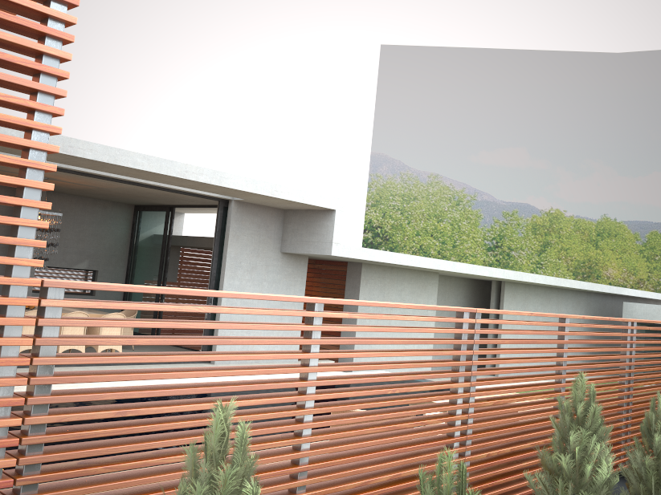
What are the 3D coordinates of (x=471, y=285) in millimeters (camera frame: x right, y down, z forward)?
(4721, 1256, 23690)

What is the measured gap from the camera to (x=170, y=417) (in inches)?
151

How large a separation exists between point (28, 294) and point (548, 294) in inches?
659

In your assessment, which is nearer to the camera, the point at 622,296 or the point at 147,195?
the point at 147,195

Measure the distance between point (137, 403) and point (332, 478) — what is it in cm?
152

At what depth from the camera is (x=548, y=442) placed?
6.88 metres

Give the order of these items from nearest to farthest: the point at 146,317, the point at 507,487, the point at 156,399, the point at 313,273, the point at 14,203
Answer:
the point at 14,203 → the point at 507,487 → the point at 156,399 → the point at 146,317 → the point at 313,273

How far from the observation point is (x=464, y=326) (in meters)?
5.78

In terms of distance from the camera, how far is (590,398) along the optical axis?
563 centimetres

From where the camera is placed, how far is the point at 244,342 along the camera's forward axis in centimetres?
403

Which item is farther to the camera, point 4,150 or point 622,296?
point 622,296

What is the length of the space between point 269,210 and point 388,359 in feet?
18.2

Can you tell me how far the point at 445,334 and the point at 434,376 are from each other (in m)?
17.5

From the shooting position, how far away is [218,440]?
2926 millimetres

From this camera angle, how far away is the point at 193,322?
3822mm

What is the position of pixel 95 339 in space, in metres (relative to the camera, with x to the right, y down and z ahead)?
(-1.10, 0.43, 3.37)

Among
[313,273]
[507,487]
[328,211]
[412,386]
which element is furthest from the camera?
[313,273]

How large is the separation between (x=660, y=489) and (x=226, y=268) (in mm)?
9256

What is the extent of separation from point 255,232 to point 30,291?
5115 millimetres

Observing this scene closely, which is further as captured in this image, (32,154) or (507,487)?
(507,487)

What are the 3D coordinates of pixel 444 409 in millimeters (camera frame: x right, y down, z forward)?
(884, 1252, 5546)

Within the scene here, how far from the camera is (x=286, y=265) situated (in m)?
15.4

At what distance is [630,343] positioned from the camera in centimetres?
859
